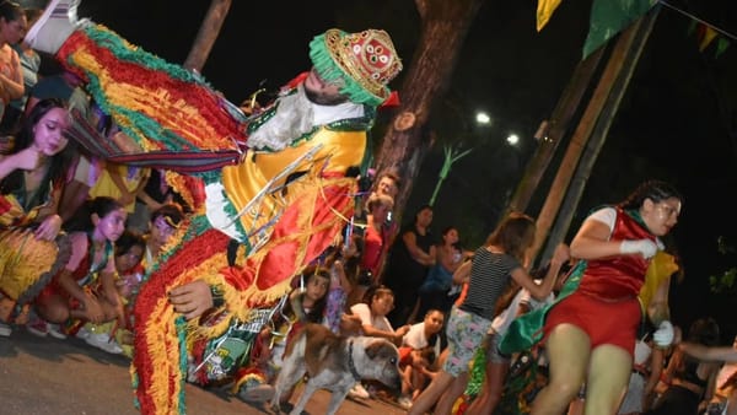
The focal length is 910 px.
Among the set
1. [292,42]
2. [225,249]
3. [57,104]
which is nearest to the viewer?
[225,249]

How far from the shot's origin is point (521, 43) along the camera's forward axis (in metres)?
20.6

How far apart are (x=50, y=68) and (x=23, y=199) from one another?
1483 millimetres

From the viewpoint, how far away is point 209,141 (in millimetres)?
3350

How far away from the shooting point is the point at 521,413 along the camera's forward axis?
8430 mm

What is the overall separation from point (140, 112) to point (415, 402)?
3.29 metres

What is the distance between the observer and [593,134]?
10.9 meters

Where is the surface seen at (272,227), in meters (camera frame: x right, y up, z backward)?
(-0.35, -0.07, -3.27)

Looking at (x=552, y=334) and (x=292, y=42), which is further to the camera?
(x=292, y=42)

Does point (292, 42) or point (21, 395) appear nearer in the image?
point (21, 395)

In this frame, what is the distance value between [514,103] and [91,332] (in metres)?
17.8

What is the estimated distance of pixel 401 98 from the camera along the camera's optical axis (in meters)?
10.2

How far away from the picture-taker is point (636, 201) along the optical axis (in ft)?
14.8

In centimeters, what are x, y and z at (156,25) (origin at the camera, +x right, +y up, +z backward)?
(-271, 233, -1161)

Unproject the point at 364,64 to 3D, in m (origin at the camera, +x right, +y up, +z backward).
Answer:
(-0.02, 0.53, -3.37)

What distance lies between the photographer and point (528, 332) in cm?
461

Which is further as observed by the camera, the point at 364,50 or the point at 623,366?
the point at 623,366

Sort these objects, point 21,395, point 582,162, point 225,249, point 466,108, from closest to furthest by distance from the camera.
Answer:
point 225,249, point 21,395, point 582,162, point 466,108

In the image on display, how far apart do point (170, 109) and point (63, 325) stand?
10.2ft

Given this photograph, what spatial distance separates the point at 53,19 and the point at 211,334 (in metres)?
1.29

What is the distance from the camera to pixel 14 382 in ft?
13.6

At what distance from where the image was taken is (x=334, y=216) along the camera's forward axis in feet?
10.9

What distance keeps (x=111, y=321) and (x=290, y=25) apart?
25.5 ft
